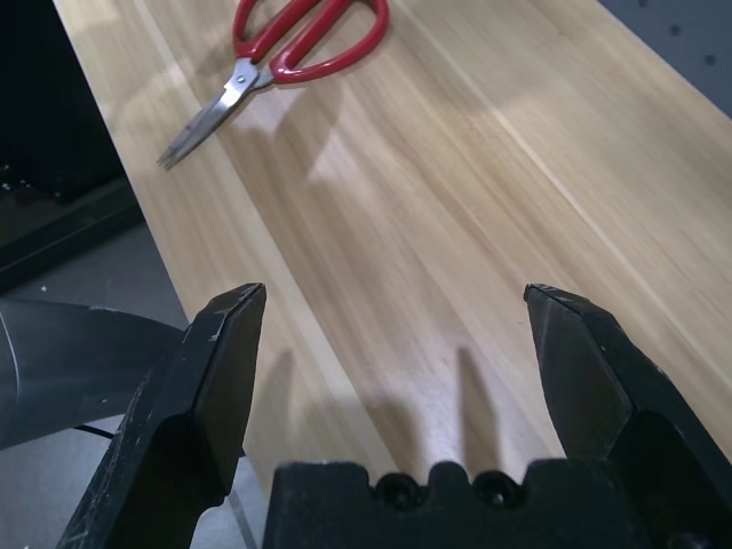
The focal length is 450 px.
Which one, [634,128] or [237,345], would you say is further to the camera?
[634,128]

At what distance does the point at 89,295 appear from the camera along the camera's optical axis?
2.904 feet

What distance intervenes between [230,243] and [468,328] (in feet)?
0.404

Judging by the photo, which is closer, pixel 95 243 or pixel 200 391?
pixel 200 391

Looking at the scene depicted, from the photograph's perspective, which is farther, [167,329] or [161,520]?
[167,329]

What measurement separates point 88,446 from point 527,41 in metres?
0.957

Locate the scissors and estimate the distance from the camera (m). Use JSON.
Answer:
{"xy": [303, 40], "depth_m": 0.272}

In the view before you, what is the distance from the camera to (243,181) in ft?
0.798

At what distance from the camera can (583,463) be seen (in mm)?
62

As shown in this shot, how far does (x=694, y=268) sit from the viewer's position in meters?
0.204

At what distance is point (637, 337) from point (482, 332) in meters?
0.066

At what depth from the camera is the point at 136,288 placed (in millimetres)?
878

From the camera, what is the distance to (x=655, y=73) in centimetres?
24.8

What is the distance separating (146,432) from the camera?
0.239 feet

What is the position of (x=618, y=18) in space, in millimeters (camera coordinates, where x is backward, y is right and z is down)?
(-265, 150, -147)

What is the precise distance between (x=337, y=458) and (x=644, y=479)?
0.422 feet

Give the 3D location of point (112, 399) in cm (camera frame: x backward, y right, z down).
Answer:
(-32.8, -18.0, 9.4)

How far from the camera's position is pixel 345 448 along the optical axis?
187 millimetres
